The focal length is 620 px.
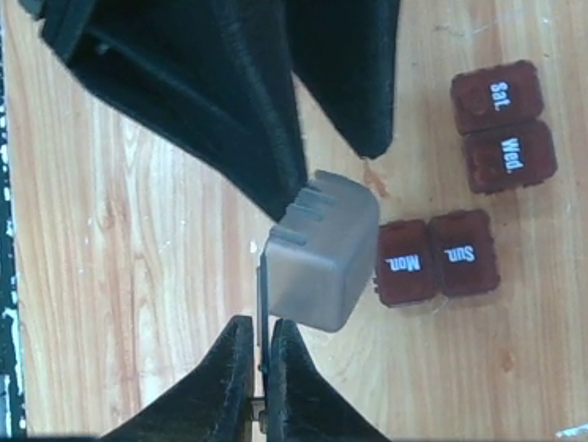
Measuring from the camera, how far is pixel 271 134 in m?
0.154

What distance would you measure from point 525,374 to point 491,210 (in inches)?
3.27

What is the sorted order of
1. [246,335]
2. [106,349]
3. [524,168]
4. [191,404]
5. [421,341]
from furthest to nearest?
[106,349] → [421,341] → [524,168] → [246,335] → [191,404]

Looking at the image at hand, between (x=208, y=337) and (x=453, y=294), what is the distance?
0.129 m

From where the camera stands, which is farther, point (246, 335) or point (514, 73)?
point (514, 73)

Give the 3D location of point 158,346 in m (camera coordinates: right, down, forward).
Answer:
(-0.073, 0.068, 0.327)

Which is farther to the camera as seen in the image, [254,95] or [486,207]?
[486,207]

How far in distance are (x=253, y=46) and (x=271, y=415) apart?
0.076 meters

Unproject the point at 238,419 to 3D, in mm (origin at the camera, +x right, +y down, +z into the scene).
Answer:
(-9, 31, 96)

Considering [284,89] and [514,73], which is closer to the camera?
[284,89]

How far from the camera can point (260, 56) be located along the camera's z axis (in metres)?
0.133

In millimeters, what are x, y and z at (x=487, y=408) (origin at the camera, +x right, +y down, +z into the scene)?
(97, 93, 301)

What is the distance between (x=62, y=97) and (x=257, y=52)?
0.249 meters

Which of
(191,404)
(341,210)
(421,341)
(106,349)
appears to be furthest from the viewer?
(106,349)

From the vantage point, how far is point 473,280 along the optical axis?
11.17 inches

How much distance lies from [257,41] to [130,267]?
0.748ft

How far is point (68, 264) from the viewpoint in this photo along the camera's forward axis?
0.338 m

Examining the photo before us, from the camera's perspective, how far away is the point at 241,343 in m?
0.124

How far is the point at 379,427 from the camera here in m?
0.307

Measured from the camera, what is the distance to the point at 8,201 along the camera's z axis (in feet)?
1.138

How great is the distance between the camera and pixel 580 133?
305 millimetres

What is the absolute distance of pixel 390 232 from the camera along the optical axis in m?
0.292
